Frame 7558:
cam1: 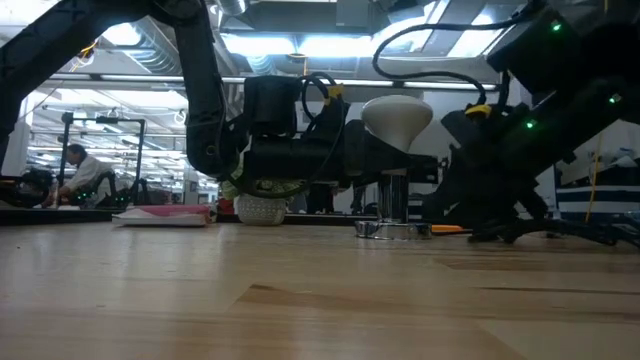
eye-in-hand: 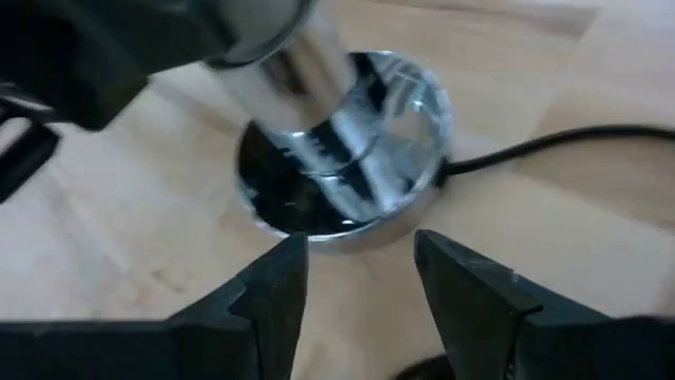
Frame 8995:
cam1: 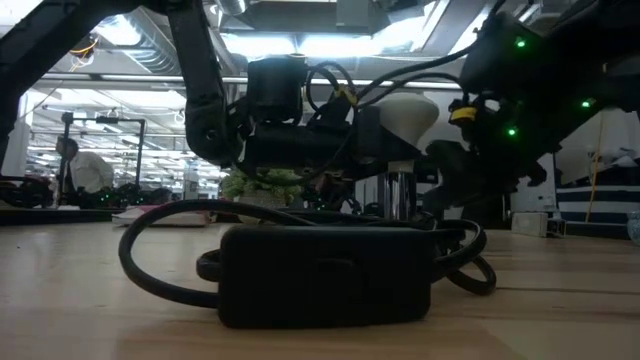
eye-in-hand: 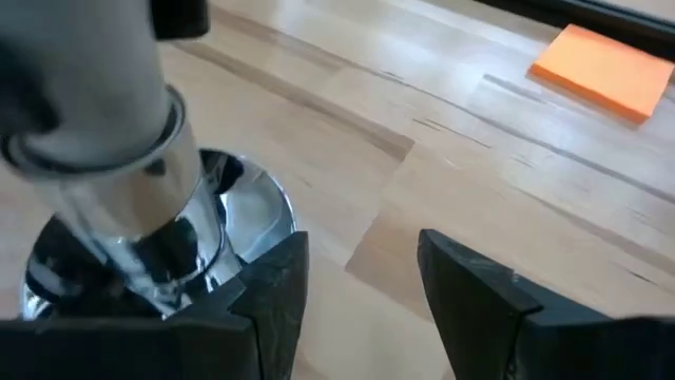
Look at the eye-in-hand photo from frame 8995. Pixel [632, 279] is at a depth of 6.1 in.
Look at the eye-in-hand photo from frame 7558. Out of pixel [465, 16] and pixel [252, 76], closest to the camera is pixel [252, 76].
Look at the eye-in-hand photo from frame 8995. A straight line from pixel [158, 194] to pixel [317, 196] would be 3.4 in long.
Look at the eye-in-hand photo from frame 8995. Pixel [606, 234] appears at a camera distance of 6.6 in.
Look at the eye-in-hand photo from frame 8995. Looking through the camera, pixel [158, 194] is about 3.6 in away.
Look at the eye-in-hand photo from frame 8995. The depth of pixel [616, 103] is 8.7 in.
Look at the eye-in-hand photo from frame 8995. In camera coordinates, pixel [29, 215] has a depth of 6.1 in.
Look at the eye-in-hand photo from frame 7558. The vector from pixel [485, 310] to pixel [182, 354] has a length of 2.4 in.
